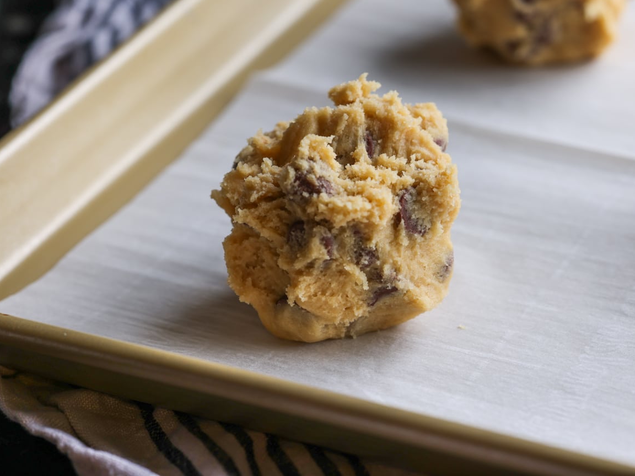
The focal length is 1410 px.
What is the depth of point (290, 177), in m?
0.270
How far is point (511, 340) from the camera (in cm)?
28.3
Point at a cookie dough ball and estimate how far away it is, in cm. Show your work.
Location: (343, 216)
Endpoints: (271, 330), (417, 104)
Span in the image = sqrt((417 - 271)^2 + (330 - 104)^2) = 269 px
Physical span: about 5.3 cm
Depth = focal length * physical span / span in the image = 1410 * 5.3 / 269 = 27.8 cm
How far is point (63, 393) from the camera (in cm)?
27.7
